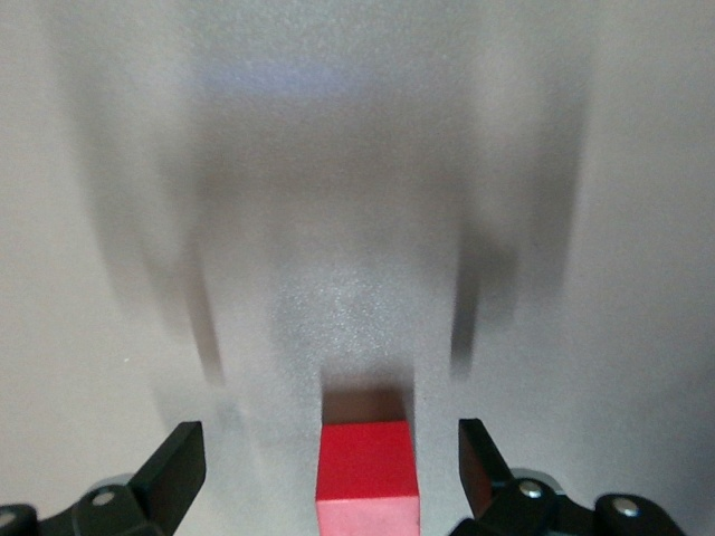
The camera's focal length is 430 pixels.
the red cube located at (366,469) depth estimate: 15.1 centimeters.
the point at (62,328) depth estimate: 15.4 centimeters.
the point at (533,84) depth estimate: 12.4 centimeters.
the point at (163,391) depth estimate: 16.6 centimeters.
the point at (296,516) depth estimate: 19.5 centimeters.
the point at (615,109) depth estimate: 12.7 centimeters.
